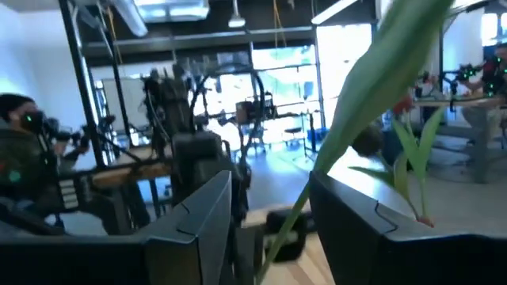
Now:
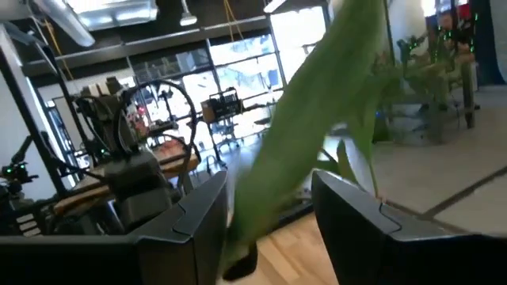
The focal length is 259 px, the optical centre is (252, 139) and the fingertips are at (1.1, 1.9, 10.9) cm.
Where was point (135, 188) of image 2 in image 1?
[200, 158]
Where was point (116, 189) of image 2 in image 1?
[184, 156]
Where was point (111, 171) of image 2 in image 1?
[180, 140]
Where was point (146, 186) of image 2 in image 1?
[209, 158]
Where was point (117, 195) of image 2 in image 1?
[183, 162]
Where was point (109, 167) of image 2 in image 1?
[177, 137]
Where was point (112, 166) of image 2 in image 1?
[179, 137]
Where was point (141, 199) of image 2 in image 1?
[210, 165]
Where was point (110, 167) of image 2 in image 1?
[178, 137]
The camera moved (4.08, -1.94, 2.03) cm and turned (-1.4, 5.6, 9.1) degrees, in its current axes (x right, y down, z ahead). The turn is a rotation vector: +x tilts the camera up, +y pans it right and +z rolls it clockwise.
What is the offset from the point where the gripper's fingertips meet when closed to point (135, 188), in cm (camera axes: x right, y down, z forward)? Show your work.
In image 1: (200, 158)
Lens distortion: small
Without the rotation = (200, 158) rotated by (1.4, -5.6, -9.1) degrees = (177, 162)
Shift in x = 177 - 135 = 42 px
Pixels from centre = 177 - 252 = -75 px
Depth = (focal length * move right - pixels from centre * move ahead) / shift = (259 * 4.08 - (-75) * 2.03) / 42 = (1056.72 - (-152.25)) / 42 = 1208.97 / 42 = 28.8 cm
Right of the camera = (x - centre x) * depth / focal length = (135 - 252) * 28.8 / 259 = -13.0 cm
Down from the camera = (y - centre y) * depth / focal length = (188 - 139) * 28.8 / 259 = 5.4 cm
From the fingertips = (right, down, depth) - fingertips = (-13.0, 5.4, 28.8) - (1.1, 1.9, 10.9) = (-14.1, 3.5, 17.9) cm
Between the fingers? no
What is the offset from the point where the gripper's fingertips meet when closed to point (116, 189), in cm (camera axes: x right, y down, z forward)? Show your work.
In image 1: (184, 156)
Lens distortion: small
Without the rotation = (184, 156) rotated by (1.4, -5.6, -9.1) degrees = (160, 163)
Shift in x = 160 - 116 = 44 px
Pixels from centre = 160 - 252 = -92 px
Depth = (focal length * move right - pixels from centre * move ahead) / shift = (259 * 4.08 - (-92) * 2.03) / 44 = (1056.72 - (-186.76)) / 44 = 1243.48 / 44 = 28.3 cm
Right of the camera = (x - centre x) * depth / focal length = (116 - 252) * 28.3 / 259 = -14.9 cm
Down from the camera = (y - centre y) * depth / focal length = (189 - 139) * 28.3 / 259 = 5.5 cm
From the fingertips = (right, down, depth) - fingertips = (-14.9, 5.5, 28.3) - (1.1, 1.9, 10.9) = (-16.0, 3.6, 17.4) cm
Between the fingers? no
